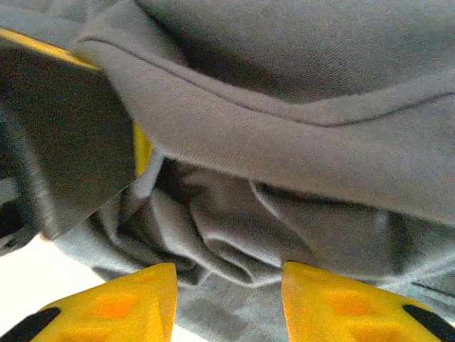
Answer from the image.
Question: In the left-right direction, how far is the t-shirt @ (x=284, y=142) from the fingers, in centimetres?
Answer: 1.4 cm right.

Question: To center the gripper's aim on the t-shirt @ (x=284, y=142), which vertical direction in the camera picture?
Answer: Up.

